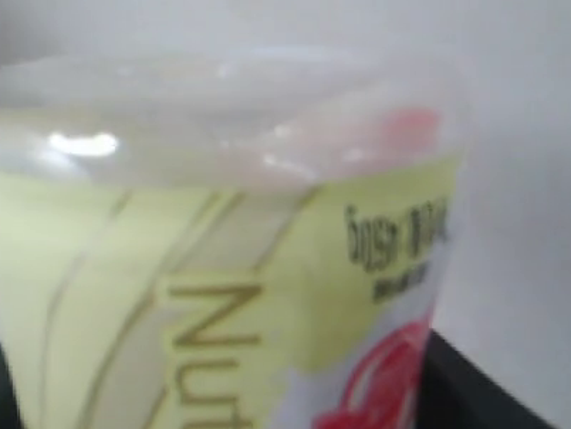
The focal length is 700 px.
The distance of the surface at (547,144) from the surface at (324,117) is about 5.2 centimetres.
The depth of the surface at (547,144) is 17.0 centimetres.
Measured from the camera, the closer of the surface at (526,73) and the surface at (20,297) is the surface at (20,297).
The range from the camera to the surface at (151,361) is 6.8 centimetres.
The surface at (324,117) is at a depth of 17.5 centimetres.
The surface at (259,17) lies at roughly 16.7 centimetres from the camera.
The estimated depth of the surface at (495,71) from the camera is 16.1 centimetres.
